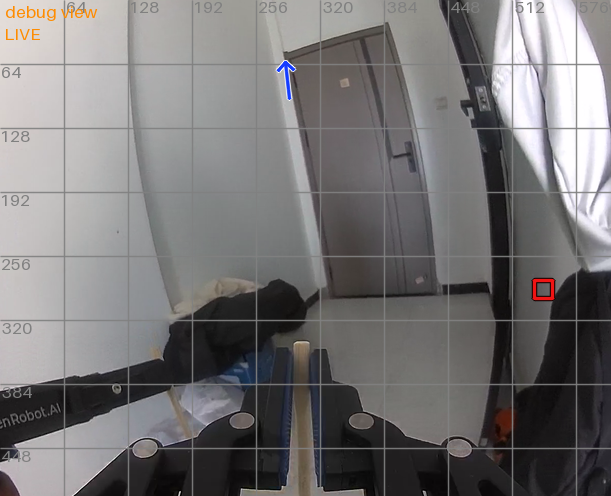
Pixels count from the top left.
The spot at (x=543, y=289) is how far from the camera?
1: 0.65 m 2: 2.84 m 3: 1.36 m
1
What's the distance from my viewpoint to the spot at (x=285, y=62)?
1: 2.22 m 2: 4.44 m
1
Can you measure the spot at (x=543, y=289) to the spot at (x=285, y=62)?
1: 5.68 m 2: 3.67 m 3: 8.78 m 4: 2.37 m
4
